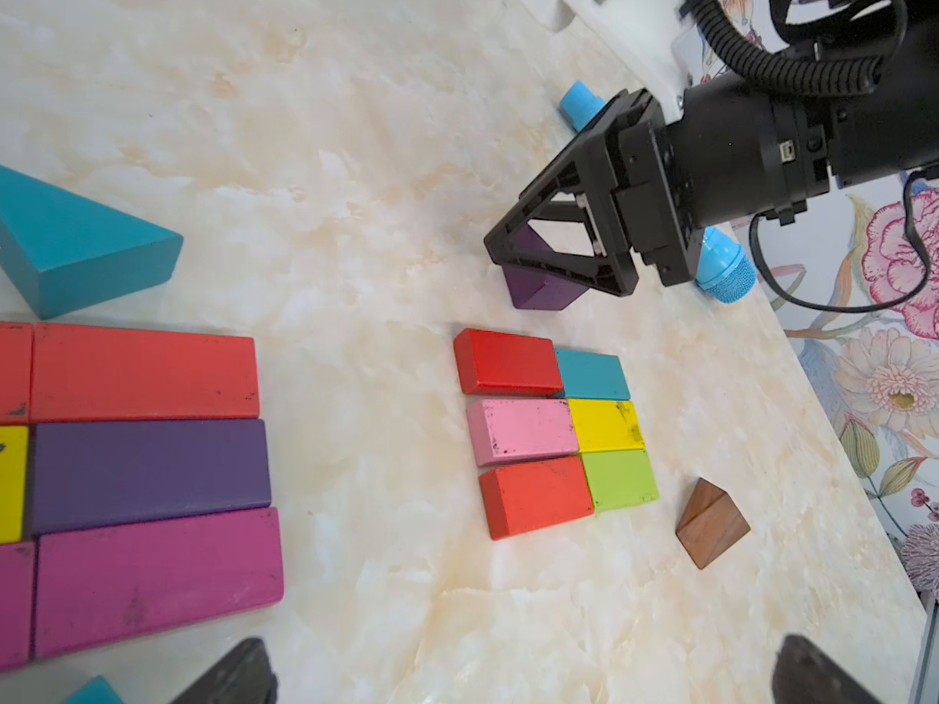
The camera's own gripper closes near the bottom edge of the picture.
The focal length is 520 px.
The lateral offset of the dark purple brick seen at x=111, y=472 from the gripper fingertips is 12 cm to the left.
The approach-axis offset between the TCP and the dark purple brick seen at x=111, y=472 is 6 cm.
